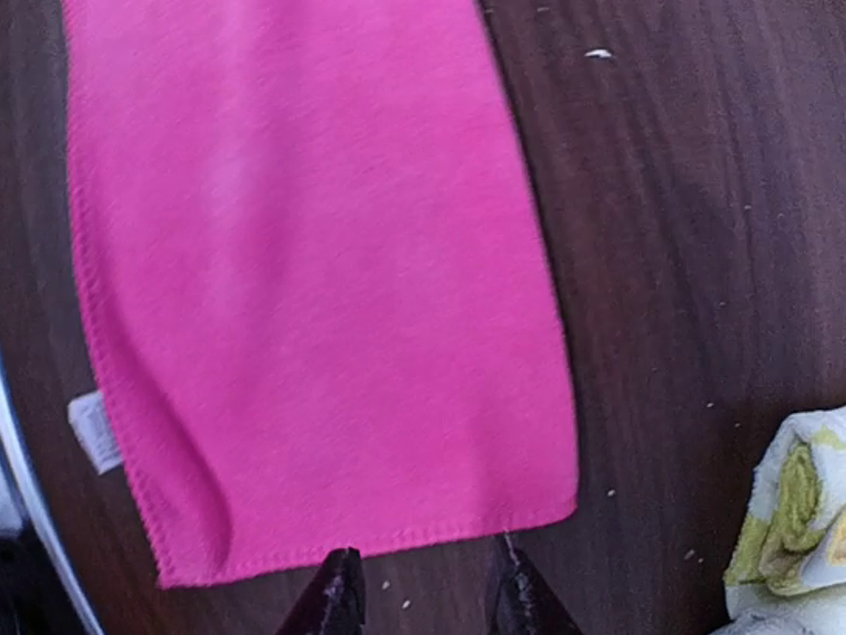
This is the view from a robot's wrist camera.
<question>If I want the fingers aimed exactly at the towel seen at (815, 579), how do I shift them without going forward?</question>
<answer>right 5.2 inches; down 2.0 inches</answer>
<question>If I want the fingers aimed exactly at the pink cloth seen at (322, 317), how do I shift them without going forward?</question>
<answer>left 1.3 inches; up 0.5 inches</answer>
<question>How far is the towel seen at (815, 579) from me, looking through this camera?</question>
<answer>4.8 inches</answer>
<question>how far till the fingertips are even with the pink cloth</question>
<answer>3.3 inches</answer>
